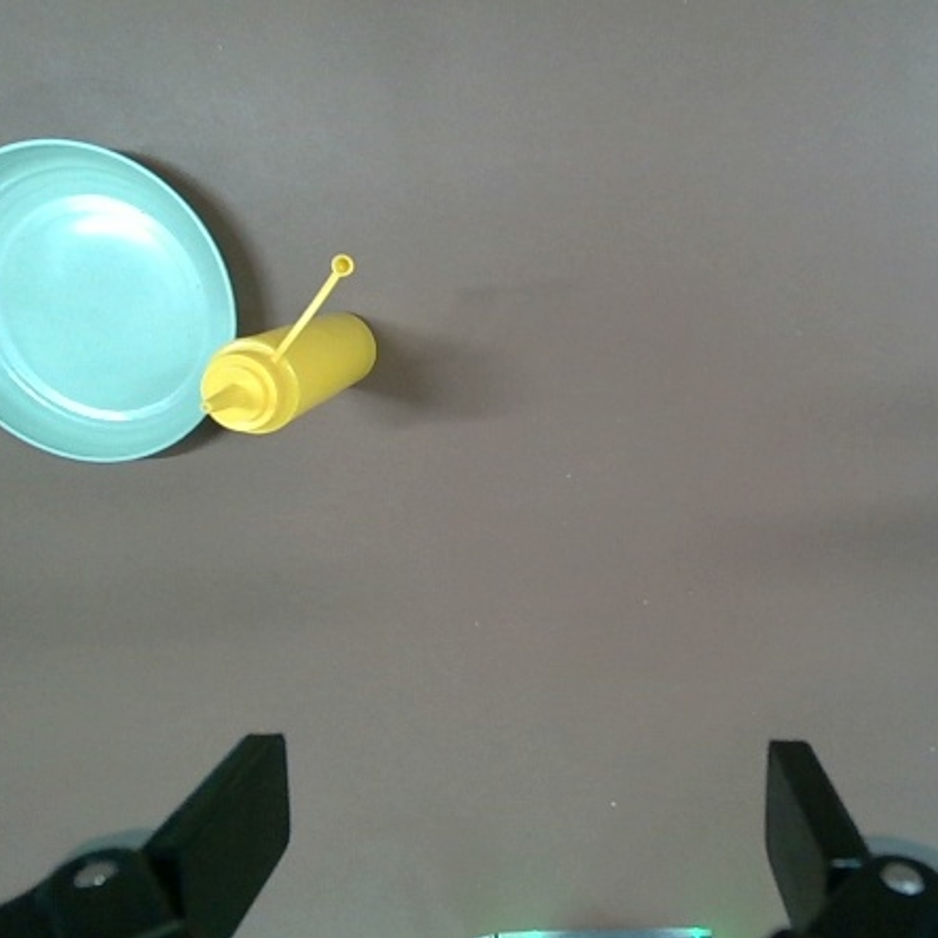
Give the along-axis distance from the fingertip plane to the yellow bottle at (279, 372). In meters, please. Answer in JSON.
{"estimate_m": 0.244}
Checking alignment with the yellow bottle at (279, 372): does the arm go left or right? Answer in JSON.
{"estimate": "left"}
